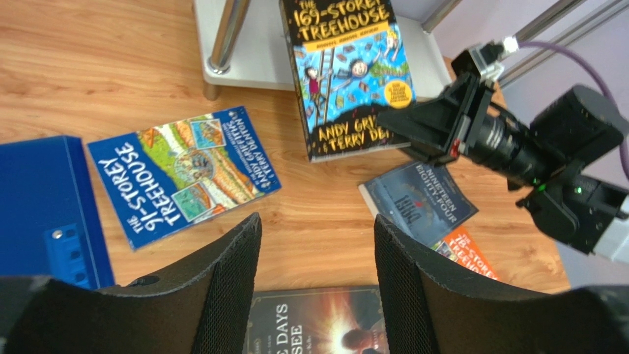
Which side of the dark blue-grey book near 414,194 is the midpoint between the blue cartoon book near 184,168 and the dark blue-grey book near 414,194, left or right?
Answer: left
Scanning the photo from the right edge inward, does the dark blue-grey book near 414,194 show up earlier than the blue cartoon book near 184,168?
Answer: yes
